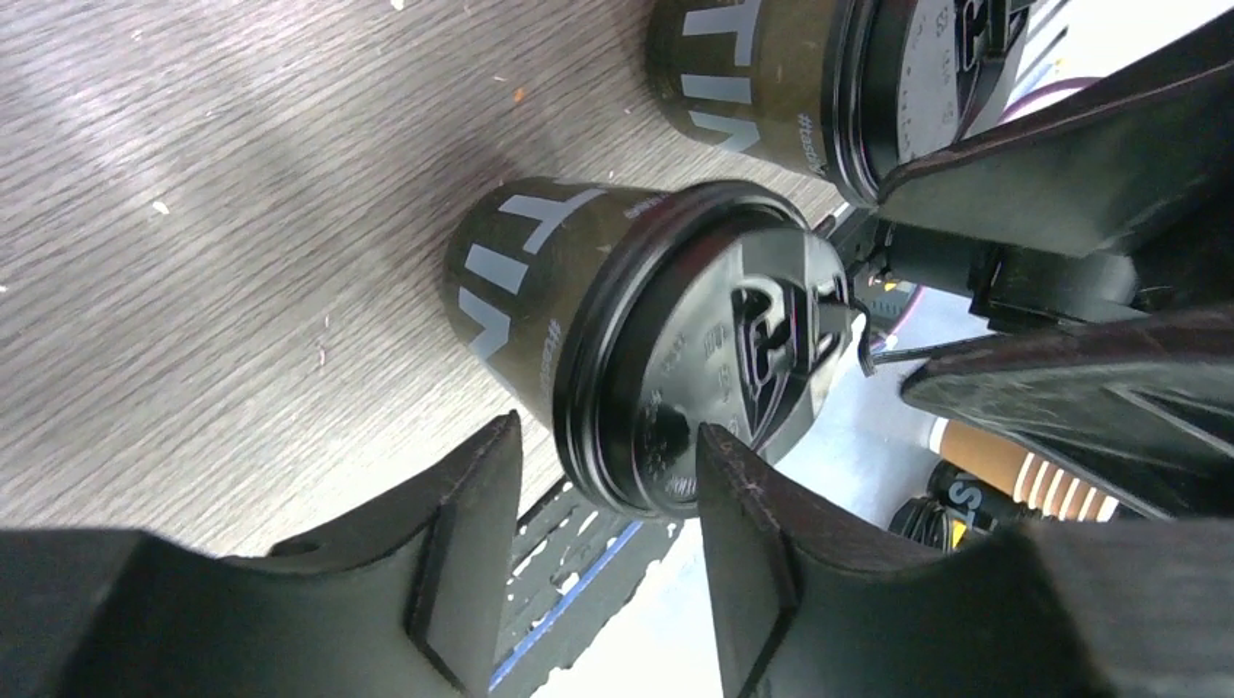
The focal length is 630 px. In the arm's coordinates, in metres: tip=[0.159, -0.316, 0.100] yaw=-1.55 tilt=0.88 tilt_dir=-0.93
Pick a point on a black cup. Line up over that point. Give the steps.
Black cup: at (645, 304)
Going straight down, the gripper lands at: (606, 428)
Error right in the picture ≈ 0.000 m
Error up in the picture ≈ 0.034 m
Picture right, in the arm's axes = (cos(yaw), sin(yaw)) = (cos(-1.55), sin(-1.55)) = (0.021, -1.000)
Picture up, in the arm's axes = (-sin(yaw), cos(yaw)) = (1.000, 0.021)
Move = error right × picture right + error up × picture up = 0.000 × (0.021, -1.000) + 0.034 × (1.000, 0.021) = (0.034, 0.001) m
Target = tip + move = (0.159, -0.316) + (0.034, 0.001) = (0.193, -0.315) m
Distance to move = √(0.034² + 0.001²) = 0.034 m
Lined up to begin with (within 0.02 m)? 0.034 ≥ 0.02, so no
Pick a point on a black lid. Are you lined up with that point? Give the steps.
Black lid: at (713, 348)
Going straight down, the gripper lands at: (606, 428)
Error right in the picture ≈ 0.015 m
Error up in the picture ≈ 0.022 m
Picture right, in the arm's axes = (cos(yaw), sin(yaw)) = (cos(-1.55), sin(-1.55)) = (0.021, -1.000)
Picture up, in the arm's axes = (-sin(yaw), cos(yaw)) = (1.000, 0.021)
Move = error right × picture right + error up × picture up = 0.015 × (0.021, -1.000) + 0.022 × (1.000, 0.021) = (0.022, -0.015) m
Target = tip + move = (0.159, -0.316) + (0.022, -0.015) = (0.181, -0.331) m
Distance to move = √(0.022² + (-0.015)²) = 0.027 m
Lined up (within 0.02 m)? 0.027 ≥ 0.02, so no
